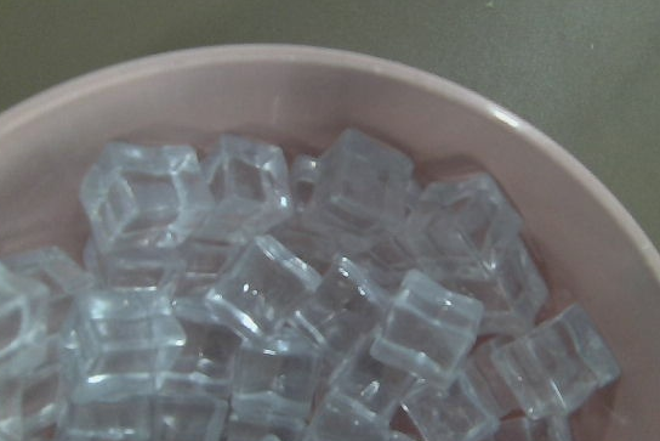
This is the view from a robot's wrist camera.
Wider than 1 centimetre? I mean the ice at pixel (144, 197).
=> yes
What's the camera's distance to the ice at pixel (144, 197)?
=> 13.5 centimetres
